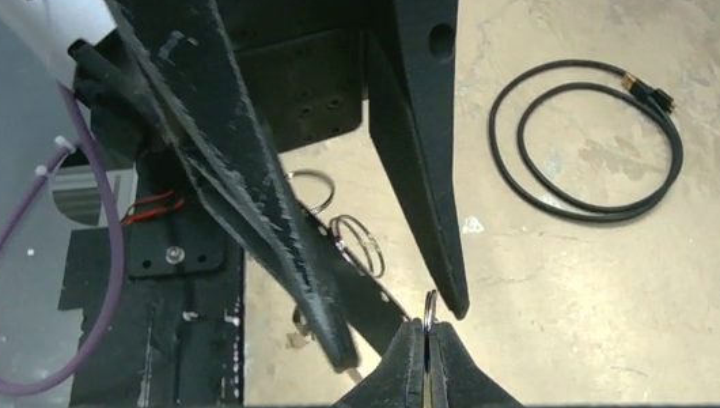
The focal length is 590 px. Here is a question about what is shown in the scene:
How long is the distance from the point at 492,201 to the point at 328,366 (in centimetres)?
18.5

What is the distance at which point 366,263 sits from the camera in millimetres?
460

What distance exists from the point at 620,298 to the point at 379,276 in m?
0.184

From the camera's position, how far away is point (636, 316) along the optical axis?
0.419 metres

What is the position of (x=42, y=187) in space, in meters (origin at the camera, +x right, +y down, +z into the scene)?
(-0.251, -0.013, 0.506)

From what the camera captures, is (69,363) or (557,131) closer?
(69,363)

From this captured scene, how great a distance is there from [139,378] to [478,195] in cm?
28.5

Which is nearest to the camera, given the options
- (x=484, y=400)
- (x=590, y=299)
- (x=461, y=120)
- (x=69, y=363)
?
(x=484, y=400)

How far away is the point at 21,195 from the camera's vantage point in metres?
0.504

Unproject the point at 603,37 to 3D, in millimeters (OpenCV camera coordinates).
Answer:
(246, -168, 569)

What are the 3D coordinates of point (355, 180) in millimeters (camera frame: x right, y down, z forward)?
(-2, -20, 500)

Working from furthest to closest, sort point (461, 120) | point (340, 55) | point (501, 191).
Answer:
1. point (461, 120)
2. point (501, 191)
3. point (340, 55)

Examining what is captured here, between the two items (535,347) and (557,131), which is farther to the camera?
(557,131)

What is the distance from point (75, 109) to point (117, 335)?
157mm

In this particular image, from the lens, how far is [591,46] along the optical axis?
0.564 metres

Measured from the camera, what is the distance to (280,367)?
42.3 centimetres

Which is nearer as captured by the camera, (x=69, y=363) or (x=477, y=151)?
(x=69, y=363)

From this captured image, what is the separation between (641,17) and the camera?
58.2 cm

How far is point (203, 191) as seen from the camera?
0.200 m

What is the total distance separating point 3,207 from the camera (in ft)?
1.636

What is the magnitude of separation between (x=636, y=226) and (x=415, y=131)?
0.370 m

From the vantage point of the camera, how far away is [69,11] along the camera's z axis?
1.222ft

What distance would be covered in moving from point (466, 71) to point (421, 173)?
42.1cm
